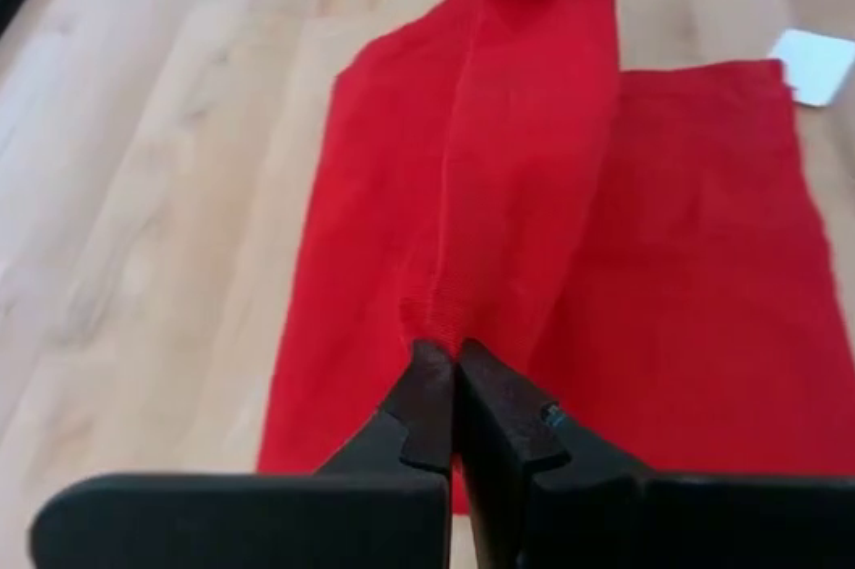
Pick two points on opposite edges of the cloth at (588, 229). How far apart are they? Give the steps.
Actual size: about 22.8 cm
Edges: (305, 228), (821, 231)
Size in the image = sqrt((821 - 305)^2 + (231 - 228)^2) = 516 px
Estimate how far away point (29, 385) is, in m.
0.252
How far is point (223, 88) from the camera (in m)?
0.332
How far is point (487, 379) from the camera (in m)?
0.085
